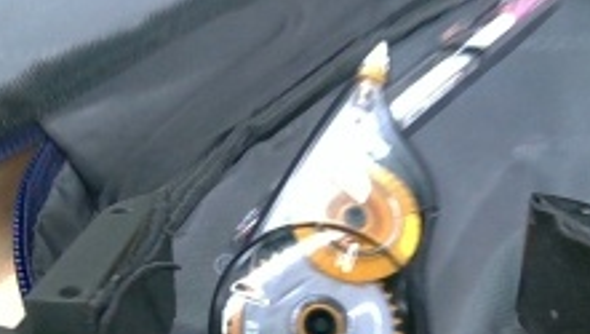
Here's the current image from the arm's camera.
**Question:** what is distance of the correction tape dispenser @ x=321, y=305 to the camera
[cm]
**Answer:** Around 12.9cm.

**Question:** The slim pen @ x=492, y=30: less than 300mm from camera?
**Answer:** Yes.

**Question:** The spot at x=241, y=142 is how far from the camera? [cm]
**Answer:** Around 16.4cm.

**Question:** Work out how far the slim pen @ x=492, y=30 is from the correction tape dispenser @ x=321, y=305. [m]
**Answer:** Around 0.117m.

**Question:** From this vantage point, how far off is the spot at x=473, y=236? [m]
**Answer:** Around 0.156m.

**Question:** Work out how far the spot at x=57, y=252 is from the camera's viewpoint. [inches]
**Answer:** Around 5.0in.

